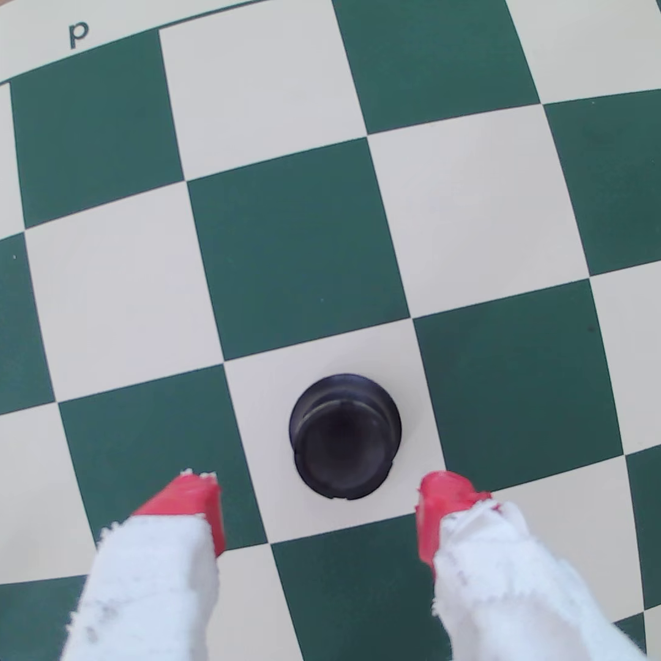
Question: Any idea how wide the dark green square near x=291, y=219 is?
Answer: about 0.037 m

